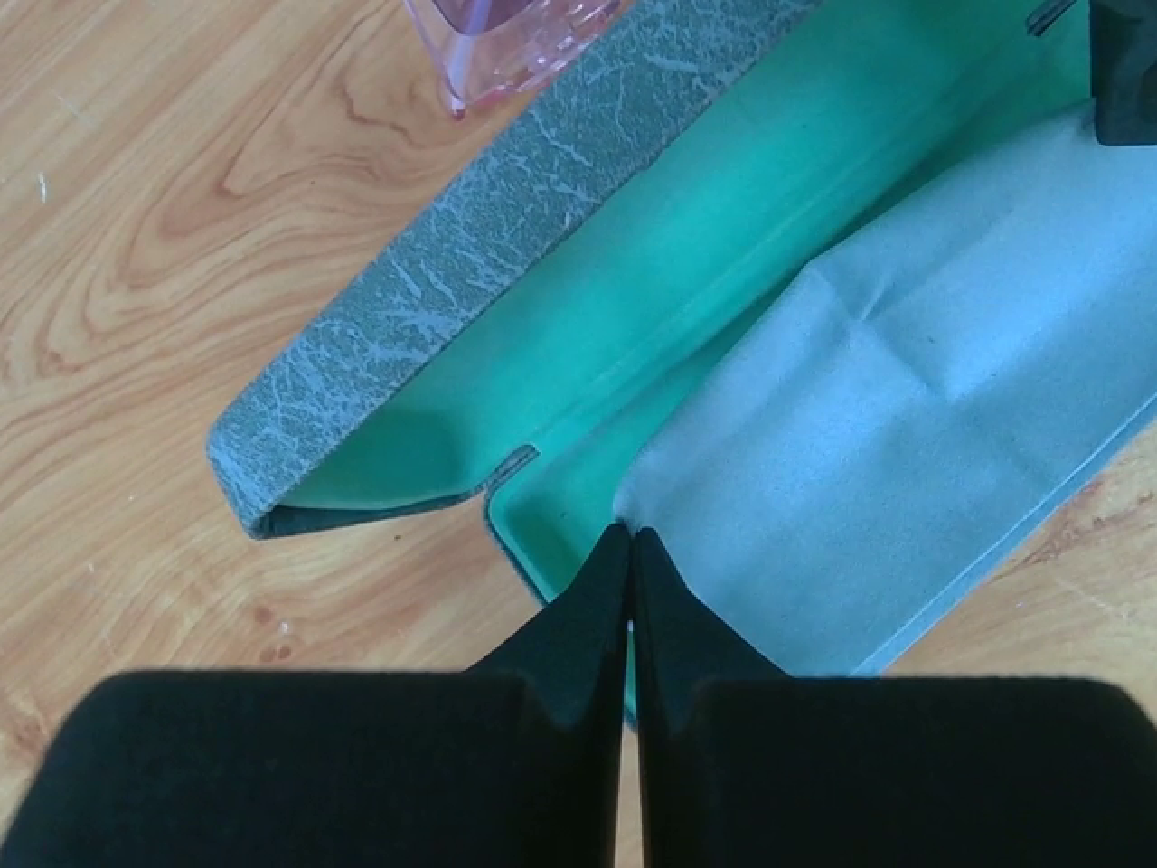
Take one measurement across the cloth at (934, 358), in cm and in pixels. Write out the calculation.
Physical size ~ 6.1 cm
Edges: (833, 249), (1064, 498)
Size in pixels = sqrt((1064 - 833)**2 + (498 - 249)**2) = 340 px
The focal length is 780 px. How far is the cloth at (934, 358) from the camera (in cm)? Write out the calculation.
Depth = focal length * physical size / size in pixels = 780 * 6.1 / 340 = 14.0 cm
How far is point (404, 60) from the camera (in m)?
0.181
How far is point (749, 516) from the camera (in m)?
0.156
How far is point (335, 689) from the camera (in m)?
0.033
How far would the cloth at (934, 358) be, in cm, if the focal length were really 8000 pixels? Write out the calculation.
Depth = focal length * physical size / size in pixels = 8000 * 6.1 / 340 = 143.5 cm
